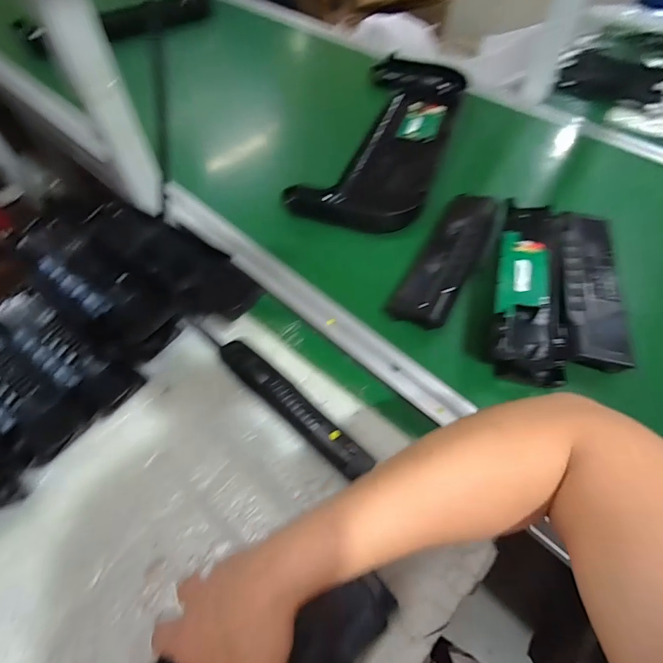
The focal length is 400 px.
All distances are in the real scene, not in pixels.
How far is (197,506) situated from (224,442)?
64mm

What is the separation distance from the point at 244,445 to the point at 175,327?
174mm

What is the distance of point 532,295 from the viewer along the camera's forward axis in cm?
47.1

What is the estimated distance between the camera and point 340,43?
1.196 m

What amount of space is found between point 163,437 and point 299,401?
0.484 ft

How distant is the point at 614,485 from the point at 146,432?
399 mm

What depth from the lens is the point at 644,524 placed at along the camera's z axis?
18.2cm

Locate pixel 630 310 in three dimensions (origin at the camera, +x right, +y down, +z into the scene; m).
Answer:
(0.681, -0.049, 0.915)

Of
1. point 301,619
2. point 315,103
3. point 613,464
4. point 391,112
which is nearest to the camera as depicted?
point 613,464

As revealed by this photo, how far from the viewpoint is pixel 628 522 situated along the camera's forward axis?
18.7 cm

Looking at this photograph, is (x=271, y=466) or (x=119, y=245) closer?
(x=271, y=466)

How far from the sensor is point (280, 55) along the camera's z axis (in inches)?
51.97

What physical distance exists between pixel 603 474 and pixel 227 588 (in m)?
0.224

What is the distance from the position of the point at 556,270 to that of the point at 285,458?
1.305 feet

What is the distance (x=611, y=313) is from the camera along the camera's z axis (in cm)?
46.2

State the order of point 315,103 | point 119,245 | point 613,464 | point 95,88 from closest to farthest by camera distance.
point 613,464 < point 95,88 < point 119,245 < point 315,103

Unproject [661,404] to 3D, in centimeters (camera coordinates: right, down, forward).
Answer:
(46.5, 10.3, 56.5)

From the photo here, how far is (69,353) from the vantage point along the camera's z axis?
18.65 inches

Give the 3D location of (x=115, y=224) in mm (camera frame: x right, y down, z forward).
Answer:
(-269, -133, 500)

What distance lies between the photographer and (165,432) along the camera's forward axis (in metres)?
0.419

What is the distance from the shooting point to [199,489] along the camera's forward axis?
1.277ft

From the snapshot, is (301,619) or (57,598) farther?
(57,598)

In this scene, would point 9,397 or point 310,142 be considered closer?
point 9,397
